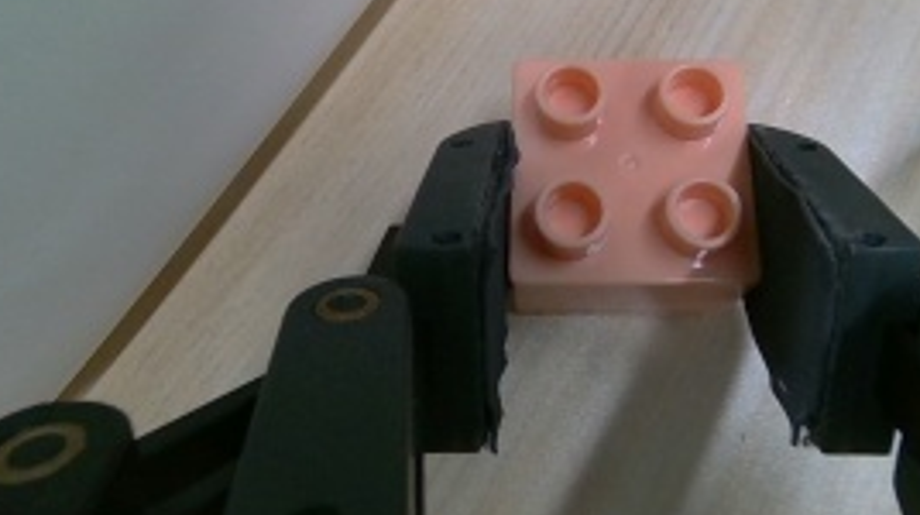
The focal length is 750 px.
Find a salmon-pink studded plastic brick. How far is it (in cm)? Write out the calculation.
Pixel: (629, 190)
Opposite edges: (516, 187), (750, 187)
Size in pixels = 750 - 516 = 234 px
Real size ~ 2.7 cm
Depth = focal length * real size / size in pixels = 750 * 2.7 / 234 = 8.7 cm
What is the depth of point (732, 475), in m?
0.104
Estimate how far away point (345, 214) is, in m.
0.115
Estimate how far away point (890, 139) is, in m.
0.124
